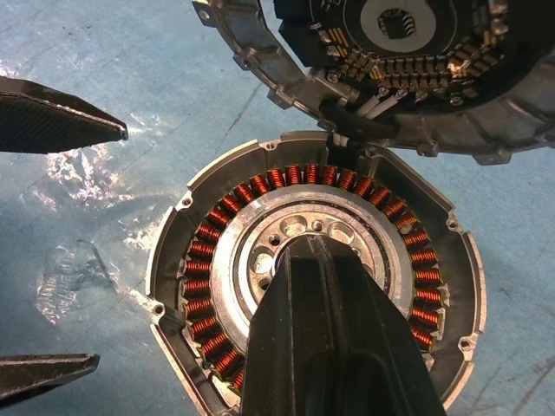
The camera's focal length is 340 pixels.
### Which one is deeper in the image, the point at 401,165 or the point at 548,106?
It's the point at 401,165.

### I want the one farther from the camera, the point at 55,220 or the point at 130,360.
The point at 55,220 is the more distant one.

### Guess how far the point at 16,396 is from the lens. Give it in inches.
Close to 3.3 inches.

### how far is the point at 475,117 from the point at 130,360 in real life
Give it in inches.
Approximately 5.3 inches.

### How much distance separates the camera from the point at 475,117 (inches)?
I'd say 3.3 inches.

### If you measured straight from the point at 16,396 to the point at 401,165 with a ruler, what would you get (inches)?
About 5.0 inches, straight-line.

